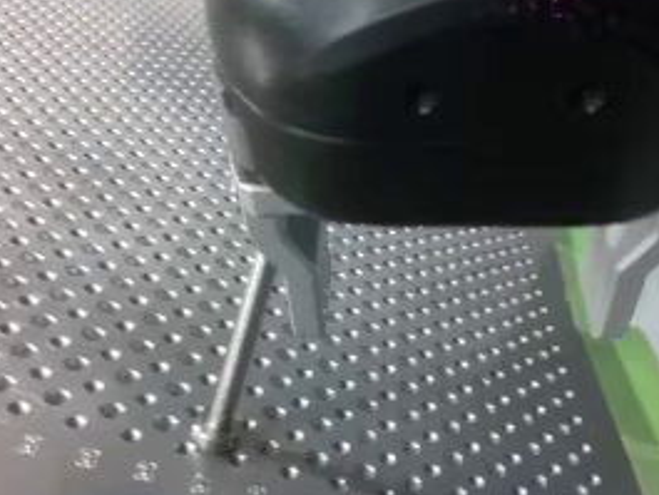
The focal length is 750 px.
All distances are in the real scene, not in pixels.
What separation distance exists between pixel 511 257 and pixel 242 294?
0.21m

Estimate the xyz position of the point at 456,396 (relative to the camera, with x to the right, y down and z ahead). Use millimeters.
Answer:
(61, 72, 359)

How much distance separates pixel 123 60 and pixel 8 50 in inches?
3.10

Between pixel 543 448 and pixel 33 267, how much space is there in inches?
9.73

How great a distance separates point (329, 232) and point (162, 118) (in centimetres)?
15.3

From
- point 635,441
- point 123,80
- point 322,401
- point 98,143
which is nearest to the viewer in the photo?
point 322,401

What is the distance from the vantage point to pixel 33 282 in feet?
1.13

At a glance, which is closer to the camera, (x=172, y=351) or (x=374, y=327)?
(x=172, y=351)

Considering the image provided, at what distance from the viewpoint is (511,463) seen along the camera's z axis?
0.33 m

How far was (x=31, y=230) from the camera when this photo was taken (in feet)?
1.24

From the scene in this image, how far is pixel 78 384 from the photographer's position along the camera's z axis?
30.0cm

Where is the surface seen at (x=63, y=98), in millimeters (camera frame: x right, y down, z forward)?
(-168, -95, 508)

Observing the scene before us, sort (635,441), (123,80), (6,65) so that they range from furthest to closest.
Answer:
(123,80), (6,65), (635,441)

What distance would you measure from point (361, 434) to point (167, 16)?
515 millimetres

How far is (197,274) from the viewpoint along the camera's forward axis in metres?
0.39

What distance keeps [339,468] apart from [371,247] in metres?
0.19

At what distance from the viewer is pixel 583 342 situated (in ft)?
1.44

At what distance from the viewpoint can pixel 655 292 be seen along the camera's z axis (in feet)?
1.78

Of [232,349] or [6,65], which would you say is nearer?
[232,349]

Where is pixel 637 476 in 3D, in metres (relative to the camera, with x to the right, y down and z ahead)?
(0.147, 0.109, 0.346)

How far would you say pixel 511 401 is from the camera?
14.49 inches

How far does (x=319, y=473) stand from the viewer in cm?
29.4

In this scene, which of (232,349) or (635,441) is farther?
(635,441)
